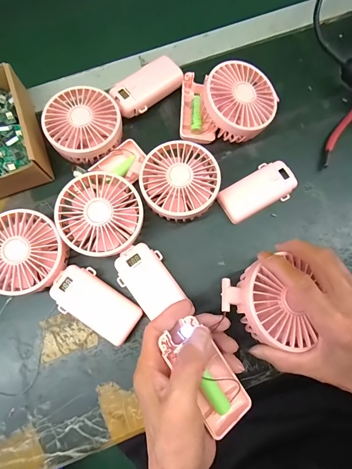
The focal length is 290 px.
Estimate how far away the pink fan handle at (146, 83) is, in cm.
37.1
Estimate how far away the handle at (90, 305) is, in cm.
30.7
